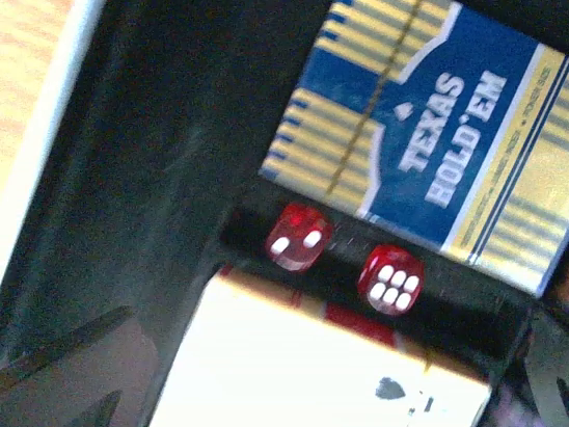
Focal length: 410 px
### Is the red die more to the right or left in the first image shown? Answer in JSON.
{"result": "right"}

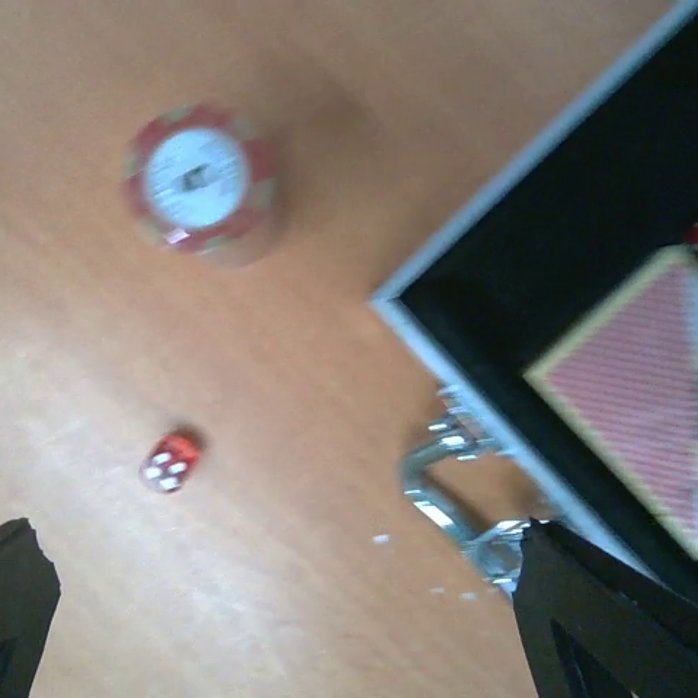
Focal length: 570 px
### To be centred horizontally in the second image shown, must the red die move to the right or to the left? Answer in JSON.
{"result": "right"}

